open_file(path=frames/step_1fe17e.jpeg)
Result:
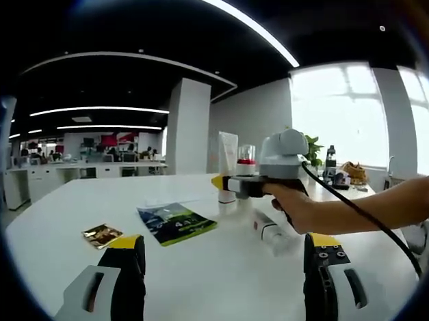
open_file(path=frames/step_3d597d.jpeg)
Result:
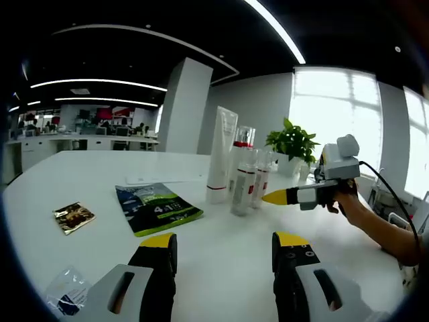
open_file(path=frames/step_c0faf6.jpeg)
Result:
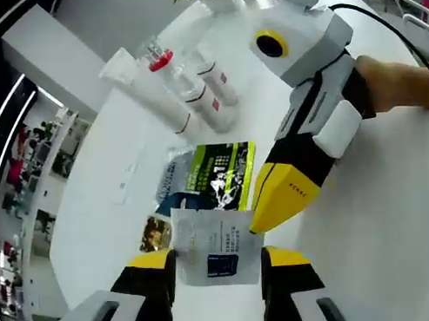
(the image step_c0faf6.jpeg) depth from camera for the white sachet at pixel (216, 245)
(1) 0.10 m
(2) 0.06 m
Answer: 1
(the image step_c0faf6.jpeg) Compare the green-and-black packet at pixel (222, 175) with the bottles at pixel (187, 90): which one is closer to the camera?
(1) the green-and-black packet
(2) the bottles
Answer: 2
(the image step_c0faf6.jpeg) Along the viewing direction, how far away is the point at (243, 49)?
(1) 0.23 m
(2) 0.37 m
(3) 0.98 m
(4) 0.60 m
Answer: 2
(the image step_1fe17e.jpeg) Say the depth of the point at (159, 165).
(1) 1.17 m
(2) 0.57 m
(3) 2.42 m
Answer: 3
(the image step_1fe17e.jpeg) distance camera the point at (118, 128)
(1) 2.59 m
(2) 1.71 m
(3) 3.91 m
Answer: 3
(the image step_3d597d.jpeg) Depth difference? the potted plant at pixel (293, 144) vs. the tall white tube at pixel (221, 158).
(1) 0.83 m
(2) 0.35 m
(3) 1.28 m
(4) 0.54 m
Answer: 4
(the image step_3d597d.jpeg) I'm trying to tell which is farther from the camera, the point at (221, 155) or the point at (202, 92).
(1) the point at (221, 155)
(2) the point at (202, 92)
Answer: 2
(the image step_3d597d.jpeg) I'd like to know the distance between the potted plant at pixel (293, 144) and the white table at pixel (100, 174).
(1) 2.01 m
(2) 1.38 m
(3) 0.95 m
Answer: 3
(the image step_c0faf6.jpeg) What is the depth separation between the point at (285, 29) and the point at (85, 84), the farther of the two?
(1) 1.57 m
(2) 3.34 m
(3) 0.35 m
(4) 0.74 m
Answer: 1
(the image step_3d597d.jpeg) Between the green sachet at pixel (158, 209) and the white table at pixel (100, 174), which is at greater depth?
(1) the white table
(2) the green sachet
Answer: 1
